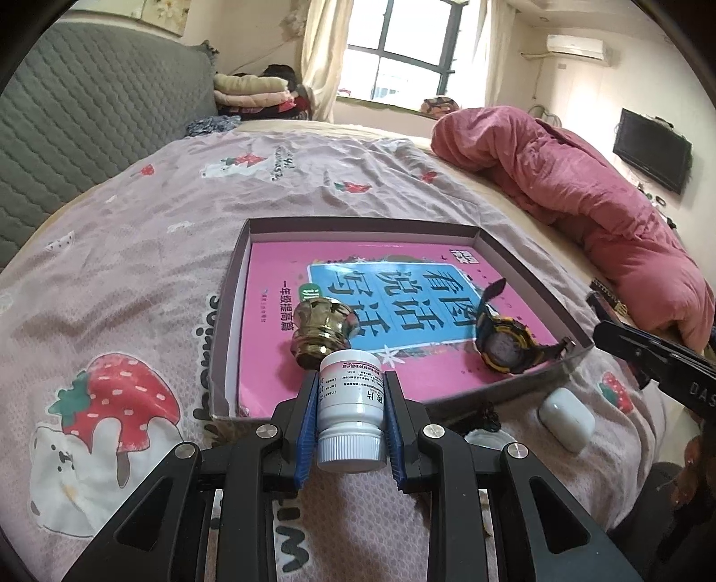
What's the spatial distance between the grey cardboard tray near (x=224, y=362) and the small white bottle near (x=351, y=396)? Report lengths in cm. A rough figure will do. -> About 9 cm
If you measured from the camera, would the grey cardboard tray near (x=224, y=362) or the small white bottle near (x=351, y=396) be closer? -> The small white bottle
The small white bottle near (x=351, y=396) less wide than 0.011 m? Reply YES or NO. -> NO
